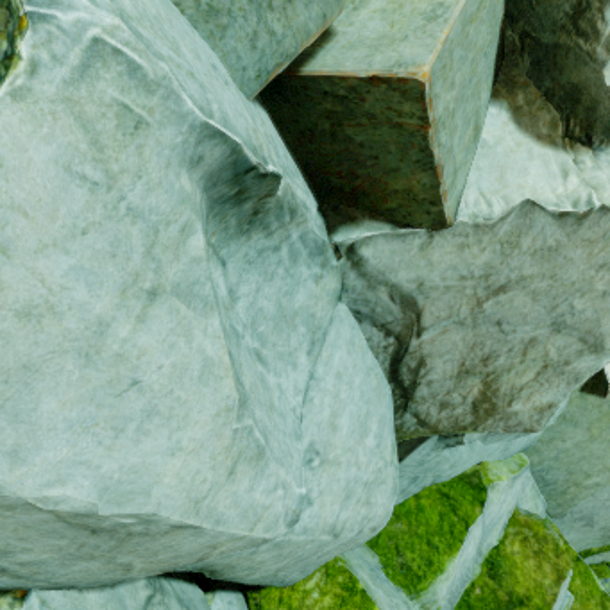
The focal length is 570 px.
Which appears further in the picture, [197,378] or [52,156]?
[197,378]

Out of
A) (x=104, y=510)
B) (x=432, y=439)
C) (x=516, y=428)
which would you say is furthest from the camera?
(x=432, y=439)

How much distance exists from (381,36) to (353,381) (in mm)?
1571

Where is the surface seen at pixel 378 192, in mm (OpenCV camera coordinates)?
(335, -471, 2597)

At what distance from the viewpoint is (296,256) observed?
2541mm

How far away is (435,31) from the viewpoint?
2.23 metres

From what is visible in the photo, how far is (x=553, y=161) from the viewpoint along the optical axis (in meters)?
2.61

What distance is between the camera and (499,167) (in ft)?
8.80

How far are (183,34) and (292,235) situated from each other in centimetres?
90

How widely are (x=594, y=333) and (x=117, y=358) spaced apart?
2.50 meters

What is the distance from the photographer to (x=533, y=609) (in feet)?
17.4

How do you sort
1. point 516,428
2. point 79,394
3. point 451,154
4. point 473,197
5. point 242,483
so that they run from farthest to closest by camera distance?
point 516,428 > point 473,197 > point 451,154 > point 242,483 > point 79,394

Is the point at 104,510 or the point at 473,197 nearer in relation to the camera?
the point at 104,510

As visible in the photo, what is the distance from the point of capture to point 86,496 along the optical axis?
1446 millimetres

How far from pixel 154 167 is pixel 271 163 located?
0.54 m

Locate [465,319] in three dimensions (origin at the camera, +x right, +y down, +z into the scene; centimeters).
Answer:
(86, 8, 296)

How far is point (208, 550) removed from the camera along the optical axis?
201cm

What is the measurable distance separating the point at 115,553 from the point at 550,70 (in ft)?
8.94

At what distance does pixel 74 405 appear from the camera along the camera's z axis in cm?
138

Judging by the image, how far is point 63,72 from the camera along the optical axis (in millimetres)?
1205

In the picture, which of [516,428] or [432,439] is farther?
[432,439]

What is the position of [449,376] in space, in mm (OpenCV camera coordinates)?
(872, 432, 3317)

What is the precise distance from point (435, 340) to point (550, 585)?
4067 mm
